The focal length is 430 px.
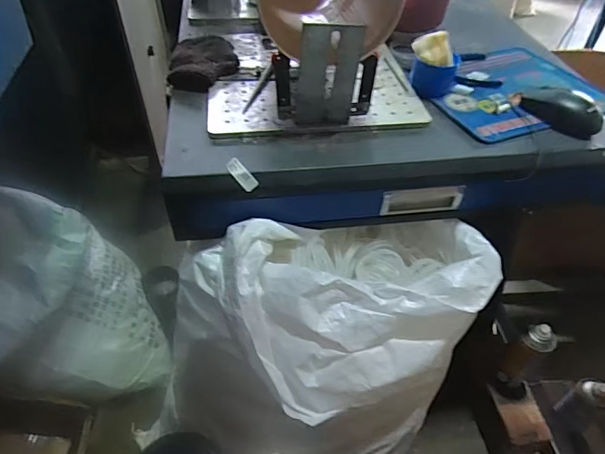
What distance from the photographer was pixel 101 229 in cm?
152.1

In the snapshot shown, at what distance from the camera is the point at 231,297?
0.490 m

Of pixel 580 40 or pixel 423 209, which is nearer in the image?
pixel 423 209

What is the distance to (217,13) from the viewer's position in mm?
798

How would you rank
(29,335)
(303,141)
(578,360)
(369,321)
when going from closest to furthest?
(369,321)
(303,141)
(29,335)
(578,360)

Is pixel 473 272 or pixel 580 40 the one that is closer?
pixel 473 272

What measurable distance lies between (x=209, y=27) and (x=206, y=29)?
1.1 cm

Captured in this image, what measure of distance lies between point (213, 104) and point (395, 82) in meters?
0.270

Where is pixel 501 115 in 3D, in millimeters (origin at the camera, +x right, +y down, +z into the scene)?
(277, -155, 595)

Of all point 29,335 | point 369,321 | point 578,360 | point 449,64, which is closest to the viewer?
point 369,321

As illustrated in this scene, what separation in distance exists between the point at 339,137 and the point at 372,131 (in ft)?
0.163

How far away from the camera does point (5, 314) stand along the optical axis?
76.4cm

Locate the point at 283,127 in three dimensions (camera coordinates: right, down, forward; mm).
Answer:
(-25, -130, 558)

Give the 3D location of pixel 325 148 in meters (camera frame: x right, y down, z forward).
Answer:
(0.028, -0.096, 0.528)

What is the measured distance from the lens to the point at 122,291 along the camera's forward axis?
91.6 cm

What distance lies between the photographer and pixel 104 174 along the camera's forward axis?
152.6 centimetres

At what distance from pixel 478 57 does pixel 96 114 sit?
1.302 m

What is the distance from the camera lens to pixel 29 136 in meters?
1.160

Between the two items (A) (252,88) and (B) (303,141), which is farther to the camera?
(A) (252,88)

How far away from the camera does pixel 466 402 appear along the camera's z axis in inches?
36.33

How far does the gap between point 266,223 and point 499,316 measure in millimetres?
711

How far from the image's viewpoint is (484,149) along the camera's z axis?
1.777ft

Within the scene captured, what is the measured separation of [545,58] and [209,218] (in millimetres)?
607
